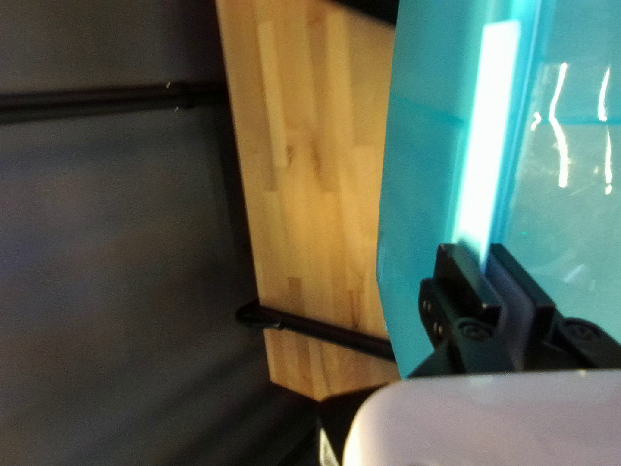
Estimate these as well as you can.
Pixel [278, 402] lies at roughly 103.3cm from the camera.
The depth at pixel [364, 228] is 60.6cm.
The estimated depth of pixel [522, 57] from the camera is 13.4cm.
The camera sees pixel [284, 342] at a depth of 77.2cm.
From the lens, pixel [30, 201] is about 63.3cm away.
The distance from pixel [364, 228] to pixel [522, 57] is 47.4cm.
